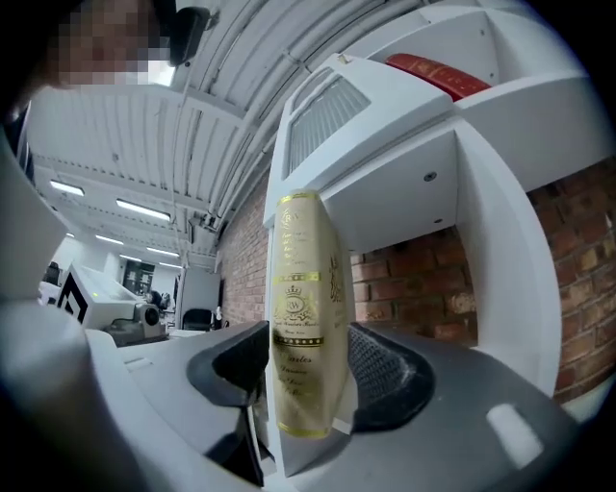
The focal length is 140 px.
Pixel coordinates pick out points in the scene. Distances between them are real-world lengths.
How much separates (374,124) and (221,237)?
3.59 metres

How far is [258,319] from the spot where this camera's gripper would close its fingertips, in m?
0.97

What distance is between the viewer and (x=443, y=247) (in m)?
0.27

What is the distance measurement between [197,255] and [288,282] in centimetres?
315.0

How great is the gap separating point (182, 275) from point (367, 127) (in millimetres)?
2319

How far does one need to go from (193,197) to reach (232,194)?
1.16m

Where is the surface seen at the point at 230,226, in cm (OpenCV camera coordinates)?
(-144.1, -38.6, 247.7)

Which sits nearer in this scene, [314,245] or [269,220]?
[314,245]

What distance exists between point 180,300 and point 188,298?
0.340 ft

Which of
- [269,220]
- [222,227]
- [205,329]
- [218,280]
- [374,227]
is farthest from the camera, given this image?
[222,227]

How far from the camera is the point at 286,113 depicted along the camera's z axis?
38.8 centimetres

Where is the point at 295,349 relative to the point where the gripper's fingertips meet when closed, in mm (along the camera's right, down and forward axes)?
(-3, 24, -10)

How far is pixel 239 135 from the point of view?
3.603 feet

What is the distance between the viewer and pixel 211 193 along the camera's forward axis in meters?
2.23

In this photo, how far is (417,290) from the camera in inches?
11.93

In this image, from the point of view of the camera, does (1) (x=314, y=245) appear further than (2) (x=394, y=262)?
No

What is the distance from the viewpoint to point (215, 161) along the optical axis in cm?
168.3

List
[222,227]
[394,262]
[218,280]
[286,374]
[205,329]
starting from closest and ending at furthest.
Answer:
1. [286,374]
2. [394,262]
3. [205,329]
4. [218,280]
5. [222,227]

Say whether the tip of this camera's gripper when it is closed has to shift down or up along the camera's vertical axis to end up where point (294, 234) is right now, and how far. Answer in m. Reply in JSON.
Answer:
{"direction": "up", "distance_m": 0.063}

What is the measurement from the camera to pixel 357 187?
148 millimetres

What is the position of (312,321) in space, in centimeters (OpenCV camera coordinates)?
(0.3, 5.5, 10.1)

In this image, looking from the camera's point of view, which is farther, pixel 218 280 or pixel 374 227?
pixel 218 280

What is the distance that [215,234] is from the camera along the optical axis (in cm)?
301.4

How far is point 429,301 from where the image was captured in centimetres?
27.4

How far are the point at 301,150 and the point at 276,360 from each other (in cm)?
30.6

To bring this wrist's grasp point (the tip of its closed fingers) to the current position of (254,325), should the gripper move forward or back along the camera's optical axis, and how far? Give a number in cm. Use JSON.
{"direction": "back", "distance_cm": 1.8}

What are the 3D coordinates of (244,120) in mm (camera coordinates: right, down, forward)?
(-563, -1122, 981)
